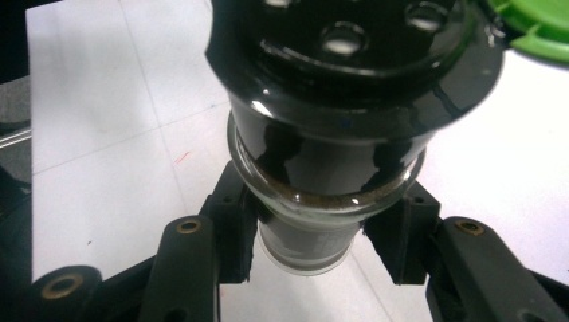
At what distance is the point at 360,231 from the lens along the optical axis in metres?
0.20

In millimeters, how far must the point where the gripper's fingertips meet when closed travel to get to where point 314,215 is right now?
46

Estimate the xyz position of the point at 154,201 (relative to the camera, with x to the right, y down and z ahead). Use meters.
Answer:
(-0.096, 0.030, 0.218)

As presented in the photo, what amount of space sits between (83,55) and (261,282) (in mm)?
297

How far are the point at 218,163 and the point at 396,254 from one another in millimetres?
175

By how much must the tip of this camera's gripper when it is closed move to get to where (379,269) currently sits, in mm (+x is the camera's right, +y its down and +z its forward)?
(52, 60, 73)

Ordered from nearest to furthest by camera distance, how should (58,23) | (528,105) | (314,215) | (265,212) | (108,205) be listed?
(314,215) → (265,212) → (108,205) → (528,105) → (58,23)

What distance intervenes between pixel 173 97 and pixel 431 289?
0.848 ft

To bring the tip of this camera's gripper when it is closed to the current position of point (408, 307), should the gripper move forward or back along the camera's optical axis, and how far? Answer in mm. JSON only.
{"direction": "forward", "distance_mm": 61}

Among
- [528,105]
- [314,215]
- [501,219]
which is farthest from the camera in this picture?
[528,105]

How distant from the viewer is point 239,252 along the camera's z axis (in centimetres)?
8.0

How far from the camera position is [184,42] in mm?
309

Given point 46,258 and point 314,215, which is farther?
point 46,258

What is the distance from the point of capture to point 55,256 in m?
0.20

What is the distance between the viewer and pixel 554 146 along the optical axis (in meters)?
0.22

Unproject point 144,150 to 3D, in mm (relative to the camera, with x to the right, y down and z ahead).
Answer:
(-116, -9, 241)

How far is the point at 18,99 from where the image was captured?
106.9 centimetres

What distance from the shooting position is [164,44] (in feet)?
1.01

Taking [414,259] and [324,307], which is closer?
[414,259]

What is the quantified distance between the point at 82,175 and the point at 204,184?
102mm

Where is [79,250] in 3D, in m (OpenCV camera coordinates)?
(-0.142, 0.062, 0.202)

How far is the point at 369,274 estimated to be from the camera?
18.4 centimetres

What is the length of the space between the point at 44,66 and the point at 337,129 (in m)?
0.37

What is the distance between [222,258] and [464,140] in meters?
0.23

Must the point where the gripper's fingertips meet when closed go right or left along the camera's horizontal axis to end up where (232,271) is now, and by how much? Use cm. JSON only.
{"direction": "left", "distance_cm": 2.3}

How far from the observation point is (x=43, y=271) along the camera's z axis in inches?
7.70

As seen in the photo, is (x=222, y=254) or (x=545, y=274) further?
(x=545, y=274)
